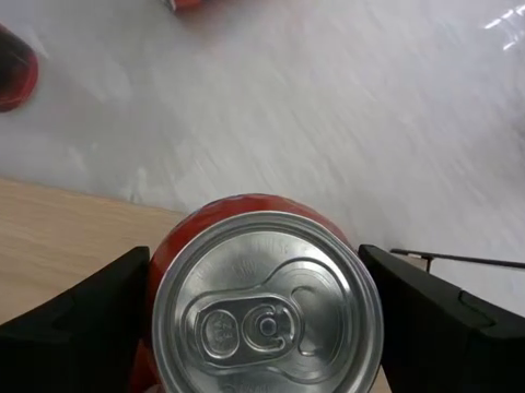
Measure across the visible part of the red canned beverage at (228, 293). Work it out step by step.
True size: about 5.1 cm
Edge pixels: (149, 293), (376, 293)
Size in the image = 376 - 149 = 227 px
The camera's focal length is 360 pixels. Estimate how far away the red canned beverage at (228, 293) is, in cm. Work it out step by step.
Distance from the camera = focal length * true size / size in the image = 360 * 5.1 / 227 = 8.1 cm
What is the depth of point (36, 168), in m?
0.285
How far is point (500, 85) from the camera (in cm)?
22.9
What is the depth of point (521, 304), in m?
0.215
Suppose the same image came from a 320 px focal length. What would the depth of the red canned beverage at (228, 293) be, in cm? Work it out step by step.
Distance from the camera = focal length * true size / size in the image = 320 * 5.1 / 227 = 7.2 cm
